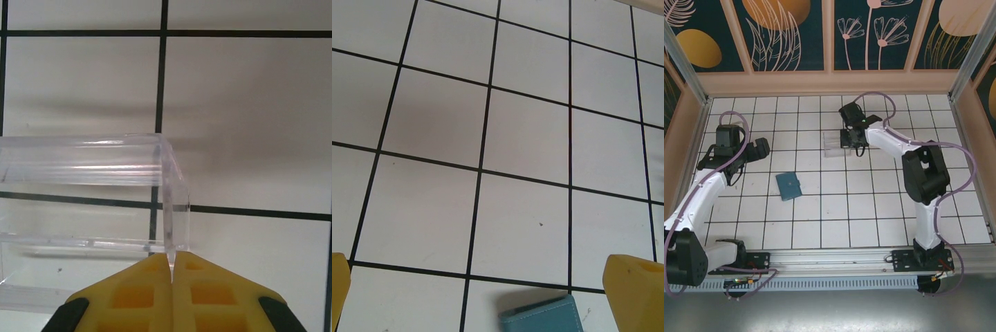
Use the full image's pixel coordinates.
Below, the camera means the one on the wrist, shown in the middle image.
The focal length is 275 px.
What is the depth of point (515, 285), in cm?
24.9
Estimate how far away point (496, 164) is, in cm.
28.2
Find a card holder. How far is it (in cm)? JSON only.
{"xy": [539, 317], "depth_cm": 22.9}
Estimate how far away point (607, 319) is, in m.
0.26
